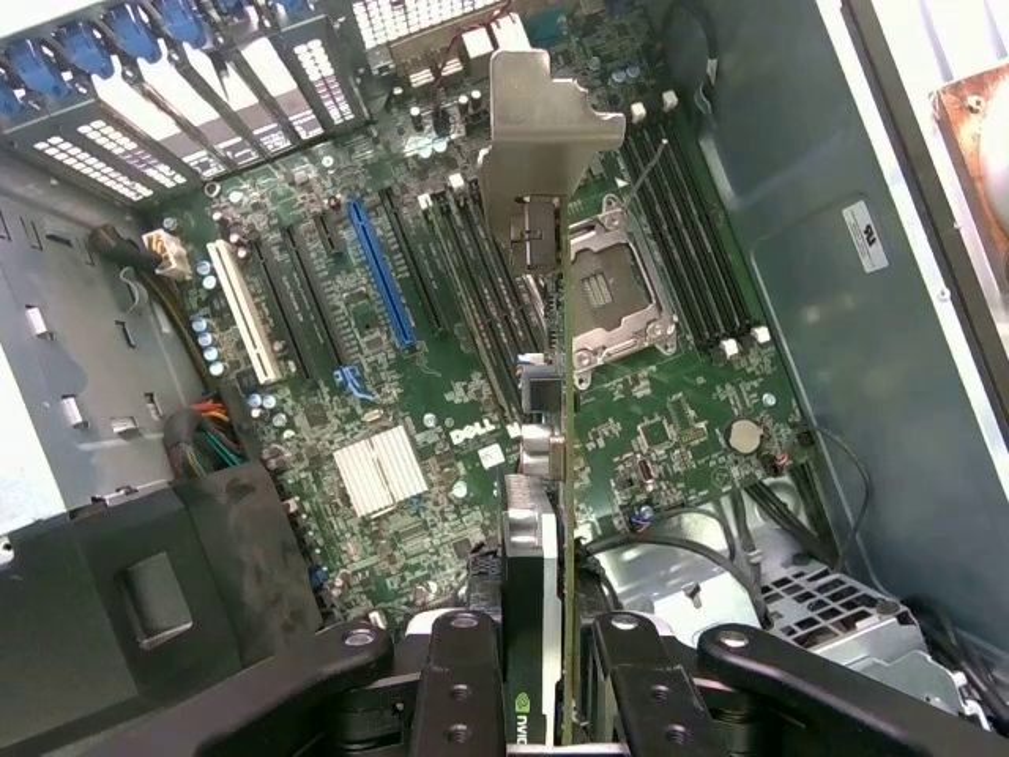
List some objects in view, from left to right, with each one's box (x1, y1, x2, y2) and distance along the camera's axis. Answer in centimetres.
1. green motherboard: [151, 9, 802, 617]; 36.0 cm
2. silver CPU socket: [571, 196, 676, 390]; 37.0 cm

